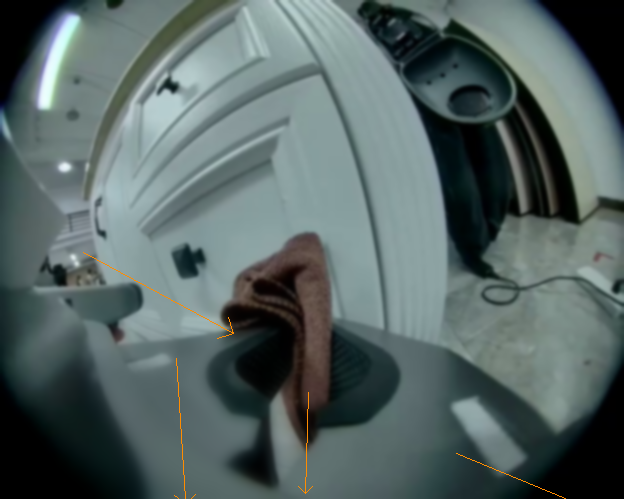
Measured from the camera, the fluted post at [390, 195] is 0.078 metres away.
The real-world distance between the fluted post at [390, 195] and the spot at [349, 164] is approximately 0.030 metres.
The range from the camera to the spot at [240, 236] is 0.106 metres.
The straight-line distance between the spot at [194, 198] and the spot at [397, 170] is 0.155 metres.
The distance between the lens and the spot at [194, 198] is 0.105 metres.
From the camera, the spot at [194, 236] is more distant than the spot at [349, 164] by 0.037 metres.
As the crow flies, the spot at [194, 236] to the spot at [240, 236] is 0.055 metres.
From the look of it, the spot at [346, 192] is 0.083 metres from the camera.
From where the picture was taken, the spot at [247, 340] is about 0.061 metres away.
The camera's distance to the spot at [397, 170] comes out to 0.074 metres.
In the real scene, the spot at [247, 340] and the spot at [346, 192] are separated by 0.096 metres, point to point.
